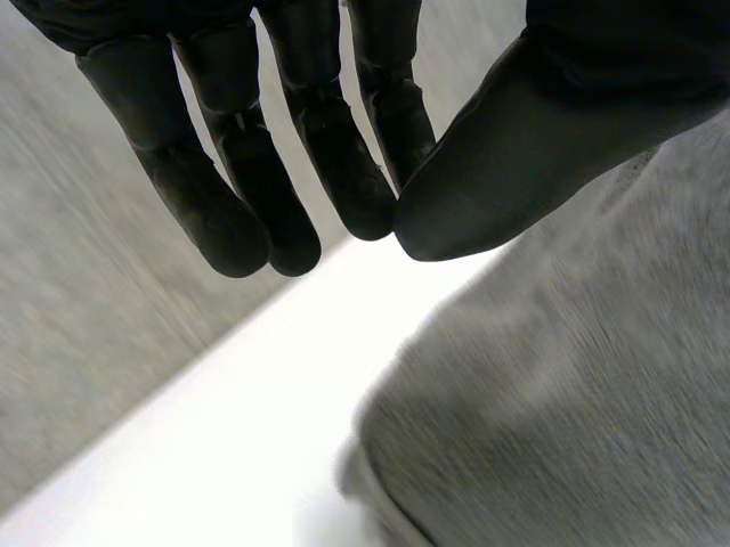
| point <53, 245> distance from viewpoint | 52.4 centimeters |
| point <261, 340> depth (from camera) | 56.4 centimeters |
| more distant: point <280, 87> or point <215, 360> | point <280, 87> |
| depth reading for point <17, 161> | 50.4 centimeters |
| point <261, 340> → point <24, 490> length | 31.5 centimeters |
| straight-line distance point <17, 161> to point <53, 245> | 10.0 centimeters |
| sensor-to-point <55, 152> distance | 52.3 centimeters |
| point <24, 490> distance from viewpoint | 51.2 centimeters |
